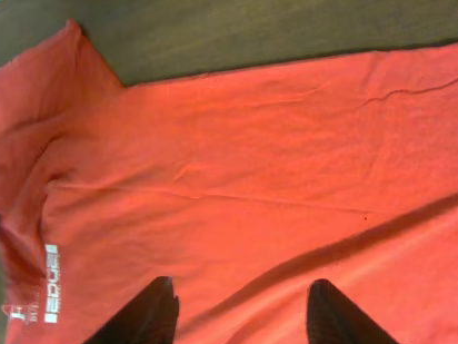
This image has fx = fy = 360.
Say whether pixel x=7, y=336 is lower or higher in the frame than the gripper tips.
lower
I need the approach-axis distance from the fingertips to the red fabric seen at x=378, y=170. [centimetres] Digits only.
22.5
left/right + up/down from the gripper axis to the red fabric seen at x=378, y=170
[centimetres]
right by 12.4, then down by 7.1
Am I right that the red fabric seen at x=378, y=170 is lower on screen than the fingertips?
no
